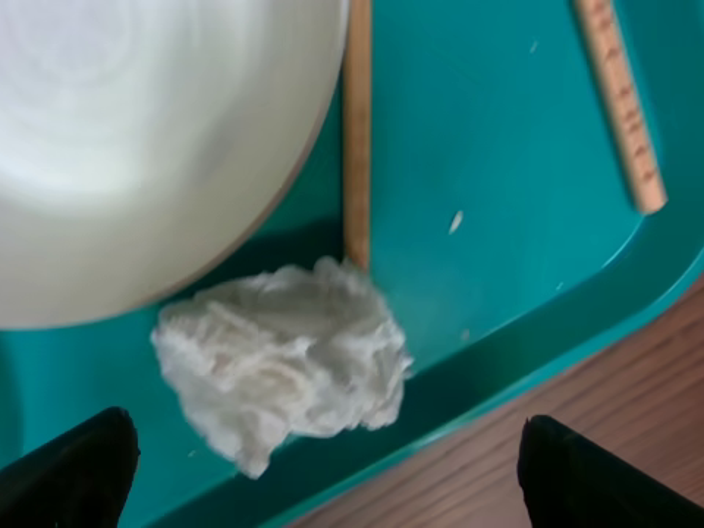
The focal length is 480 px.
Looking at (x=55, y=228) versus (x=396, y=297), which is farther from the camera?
(x=396, y=297)

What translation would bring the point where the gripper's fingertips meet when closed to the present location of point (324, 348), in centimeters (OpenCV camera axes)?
(-0.2, -1.1, 3.5)

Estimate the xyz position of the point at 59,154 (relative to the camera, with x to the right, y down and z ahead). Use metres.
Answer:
(-0.074, -0.028, 0.116)

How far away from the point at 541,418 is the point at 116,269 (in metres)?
0.09

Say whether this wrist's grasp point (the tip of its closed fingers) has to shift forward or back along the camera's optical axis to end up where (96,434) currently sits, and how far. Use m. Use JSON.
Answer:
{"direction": "back", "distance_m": 0.017}

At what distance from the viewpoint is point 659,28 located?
0.429ft

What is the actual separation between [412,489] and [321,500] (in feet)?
0.13

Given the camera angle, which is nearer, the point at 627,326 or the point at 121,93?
the point at 121,93

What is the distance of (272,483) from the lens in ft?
0.53

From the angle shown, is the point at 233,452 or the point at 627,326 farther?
the point at 627,326

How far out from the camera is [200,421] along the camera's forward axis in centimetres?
12.9

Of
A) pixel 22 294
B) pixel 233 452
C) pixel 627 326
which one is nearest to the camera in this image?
pixel 22 294

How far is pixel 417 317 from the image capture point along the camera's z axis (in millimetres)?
153

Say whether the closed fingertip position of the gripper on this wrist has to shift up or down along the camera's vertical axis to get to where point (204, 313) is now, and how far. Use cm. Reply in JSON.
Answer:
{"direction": "up", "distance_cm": 2.1}

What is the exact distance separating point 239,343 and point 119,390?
0.161 ft

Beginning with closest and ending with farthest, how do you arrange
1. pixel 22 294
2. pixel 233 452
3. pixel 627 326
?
1. pixel 22 294
2. pixel 233 452
3. pixel 627 326

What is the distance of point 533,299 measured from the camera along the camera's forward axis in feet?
0.52

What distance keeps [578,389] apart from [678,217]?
6.7cm

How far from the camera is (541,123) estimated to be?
140mm

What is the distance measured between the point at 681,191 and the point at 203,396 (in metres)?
0.15

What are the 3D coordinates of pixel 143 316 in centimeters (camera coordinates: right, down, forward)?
(-6.2, 1.5, 13.7)

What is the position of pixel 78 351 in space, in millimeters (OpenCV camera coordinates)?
(-81, 26, 137)

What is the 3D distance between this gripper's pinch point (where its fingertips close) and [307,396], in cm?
4.0

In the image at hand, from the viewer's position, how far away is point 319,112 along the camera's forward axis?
9.0 centimetres

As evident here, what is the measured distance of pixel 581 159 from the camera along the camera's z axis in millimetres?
145

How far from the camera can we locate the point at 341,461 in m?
0.16

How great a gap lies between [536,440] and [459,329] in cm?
6.8
